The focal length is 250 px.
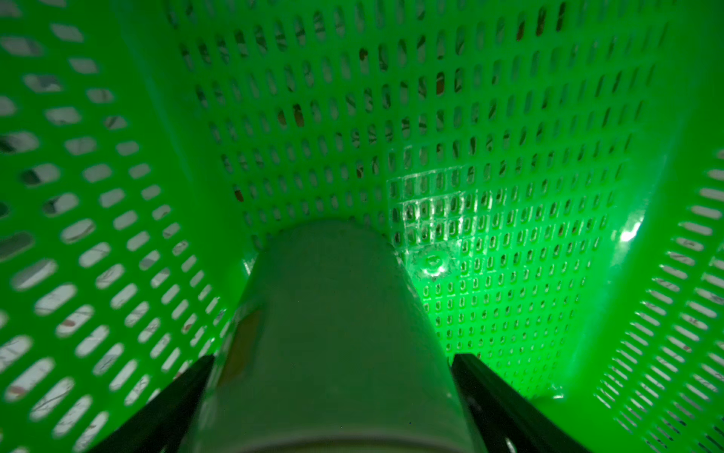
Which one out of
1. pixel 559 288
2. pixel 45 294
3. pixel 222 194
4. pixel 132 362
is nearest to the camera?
pixel 45 294

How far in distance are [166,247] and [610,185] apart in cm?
19.4

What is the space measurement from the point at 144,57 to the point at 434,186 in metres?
0.119

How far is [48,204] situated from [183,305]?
0.055 meters

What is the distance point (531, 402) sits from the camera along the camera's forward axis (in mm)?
192

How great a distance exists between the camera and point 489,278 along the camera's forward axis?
0.139 meters

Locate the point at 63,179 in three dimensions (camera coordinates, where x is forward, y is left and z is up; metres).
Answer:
(0.071, 0.080, 0.012)

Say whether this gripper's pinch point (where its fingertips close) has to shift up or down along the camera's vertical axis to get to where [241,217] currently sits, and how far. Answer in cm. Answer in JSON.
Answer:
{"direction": "up", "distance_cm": 5.3}

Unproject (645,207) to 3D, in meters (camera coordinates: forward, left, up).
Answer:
(0.119, -0.141, 0.007)

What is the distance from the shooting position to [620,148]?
0.107 m

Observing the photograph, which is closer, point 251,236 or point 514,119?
point 514,119

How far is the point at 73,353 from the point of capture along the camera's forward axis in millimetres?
74

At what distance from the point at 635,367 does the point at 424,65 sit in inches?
7.77

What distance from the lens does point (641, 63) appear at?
0.094m

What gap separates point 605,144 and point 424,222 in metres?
0.080

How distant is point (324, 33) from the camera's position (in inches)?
3.42

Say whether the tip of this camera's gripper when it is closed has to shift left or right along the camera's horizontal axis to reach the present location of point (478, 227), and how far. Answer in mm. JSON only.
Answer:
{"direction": "right", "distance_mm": 65}

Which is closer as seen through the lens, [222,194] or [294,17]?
[294,17]

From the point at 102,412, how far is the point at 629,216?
0.745 feet

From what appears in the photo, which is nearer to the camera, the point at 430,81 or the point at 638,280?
the point at 430,81

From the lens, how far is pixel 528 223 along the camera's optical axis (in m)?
0.123

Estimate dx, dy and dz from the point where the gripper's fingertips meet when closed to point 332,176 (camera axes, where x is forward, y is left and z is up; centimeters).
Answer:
(1.5, 0.6, 7.0)

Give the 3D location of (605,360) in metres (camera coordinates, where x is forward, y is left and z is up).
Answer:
(0.158, -0.163, -0.080)

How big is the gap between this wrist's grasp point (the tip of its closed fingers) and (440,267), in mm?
70

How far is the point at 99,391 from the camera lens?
0.080m

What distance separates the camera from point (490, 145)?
0.347ft

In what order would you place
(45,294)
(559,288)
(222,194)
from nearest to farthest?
(45,294), (222,194), (559,288)
